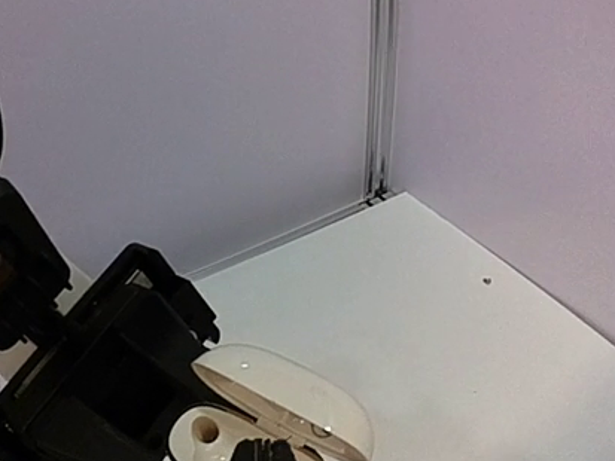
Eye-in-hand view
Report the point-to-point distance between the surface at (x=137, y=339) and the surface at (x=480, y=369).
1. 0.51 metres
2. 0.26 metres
1

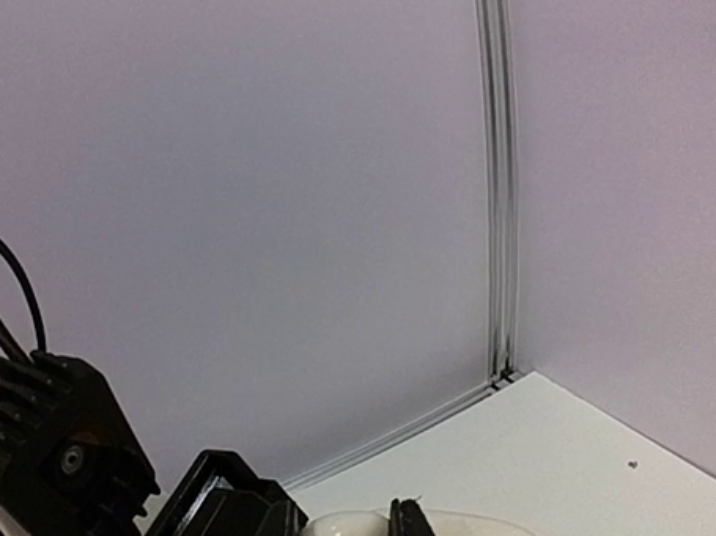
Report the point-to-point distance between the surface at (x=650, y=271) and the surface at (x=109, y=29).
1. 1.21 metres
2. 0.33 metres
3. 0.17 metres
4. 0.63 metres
4

